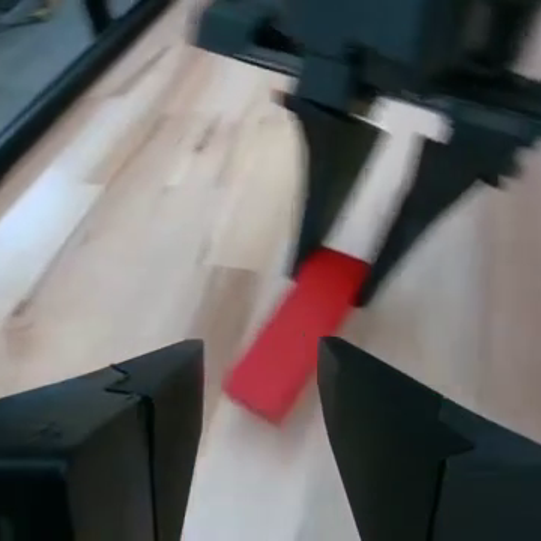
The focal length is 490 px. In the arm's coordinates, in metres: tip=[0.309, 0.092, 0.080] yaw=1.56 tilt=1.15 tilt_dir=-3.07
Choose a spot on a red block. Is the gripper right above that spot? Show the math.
Red block: at (266, 380)
Going straight down, the gripper lands at: (291, 511)
Error right in the picture ≈ -0.003 m
Error up in the picture ≈ 0.038 m
Picture right, in the arm's axes = (cos(yaw), sin(yaw)) = (cos(1.56), sin(1.56)) = (0.011, 1.000)
Picture up, in the arm's axes = (-sin(yaw), cos(yaw)) = (-1.000, 0.011)
Move = error right × picture right + error up × picture up = -0.003 × (0.011, 1.000) + 0.038 × (-1.000, 0.011) = (-0.038, -0.003) m
New position = tip + move = (0.309, 0.092) + (-0.038, -0.003) = (0.271, 0.089) m
Length of the move = √((-0.038)² + (-0.003)²) = 0.038 m
Lined up (within 0.02 m)? 0.038 ≥ 0.02, so no
